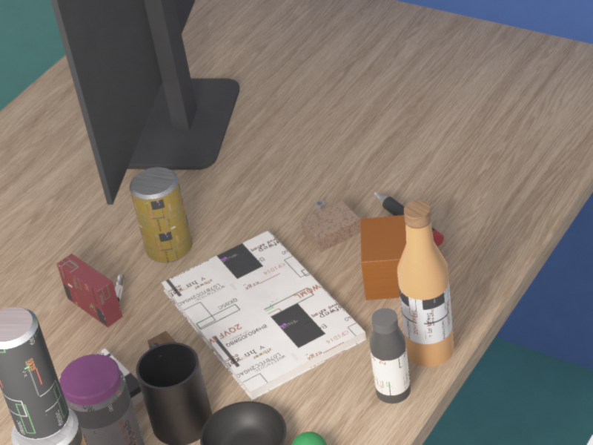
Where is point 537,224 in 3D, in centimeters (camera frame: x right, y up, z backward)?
(32.6, -0.2, -193.5)

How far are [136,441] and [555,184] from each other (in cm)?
70.4

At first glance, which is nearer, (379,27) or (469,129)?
(469,129)

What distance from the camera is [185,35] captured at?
2394mm

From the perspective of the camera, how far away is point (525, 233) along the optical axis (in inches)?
75.77

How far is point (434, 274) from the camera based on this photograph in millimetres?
1672

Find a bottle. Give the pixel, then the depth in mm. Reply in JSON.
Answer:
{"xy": [389, 357], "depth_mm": 1674}

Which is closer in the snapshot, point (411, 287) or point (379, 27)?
point (411, 287)

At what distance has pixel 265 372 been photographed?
177.0cm

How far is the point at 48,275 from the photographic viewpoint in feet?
6.50

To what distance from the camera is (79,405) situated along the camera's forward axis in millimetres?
1613

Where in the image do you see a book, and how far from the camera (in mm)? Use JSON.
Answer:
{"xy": [262, 314], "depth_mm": 1849}

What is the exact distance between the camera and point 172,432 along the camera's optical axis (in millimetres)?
1703

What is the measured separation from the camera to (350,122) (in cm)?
215.7

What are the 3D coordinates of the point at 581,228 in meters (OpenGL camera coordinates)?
(0.496, -0.010, -2.492)

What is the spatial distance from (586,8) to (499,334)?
2.654 feet

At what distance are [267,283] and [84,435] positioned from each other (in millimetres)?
361

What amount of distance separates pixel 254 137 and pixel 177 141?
116 mm

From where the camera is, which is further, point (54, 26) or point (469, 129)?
point (54, 26)
